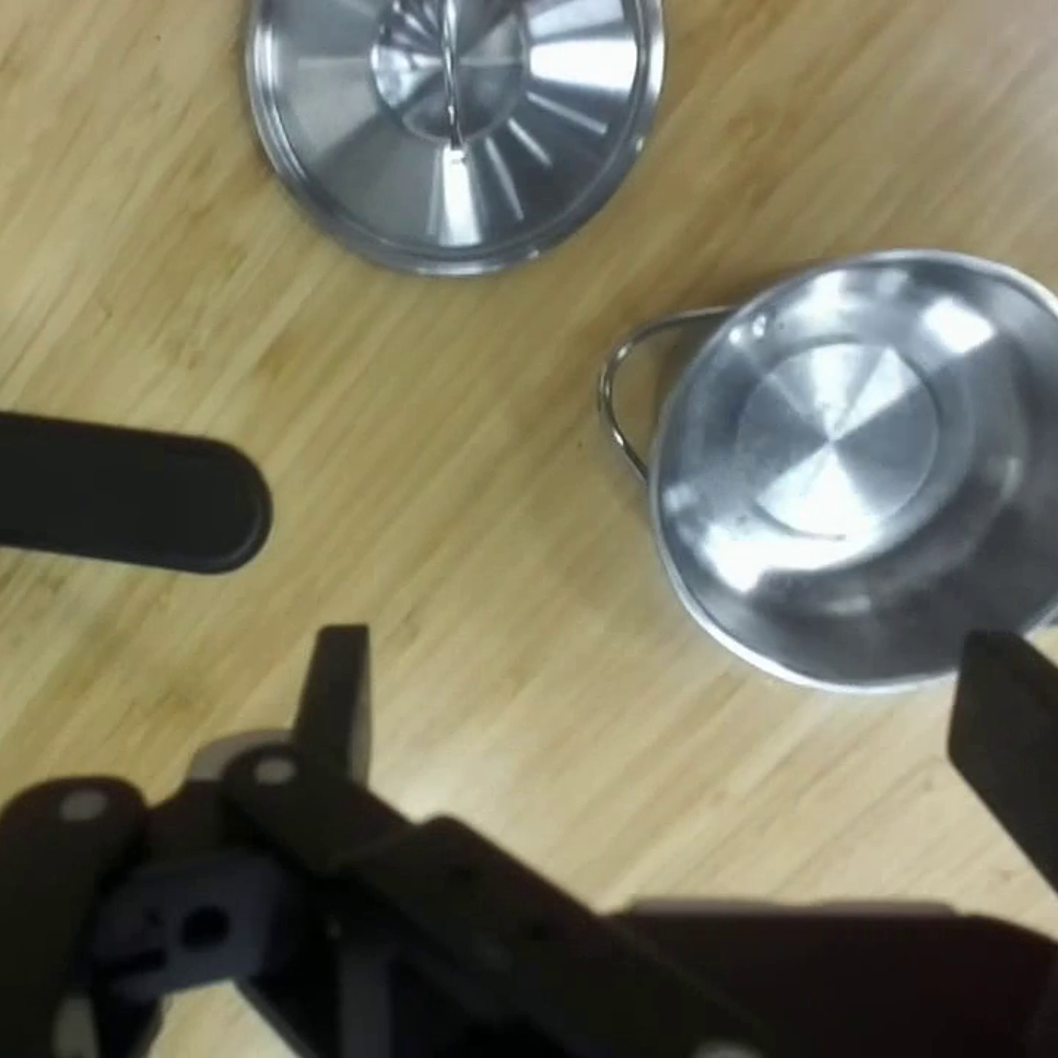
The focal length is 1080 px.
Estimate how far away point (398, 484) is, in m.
0.356
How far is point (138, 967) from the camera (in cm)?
10.8
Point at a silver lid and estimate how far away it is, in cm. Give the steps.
Location: (453, 112)
Edges: (260, 137), (645, 137)
Size in pixels = 645 - 260 = 385 px
Actual size ≈ 11.4 cm
Depth = focal length * actual size / size in pixels = 1080 * 11.4 / 385 = 32.0 cm
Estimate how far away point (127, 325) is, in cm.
35.2
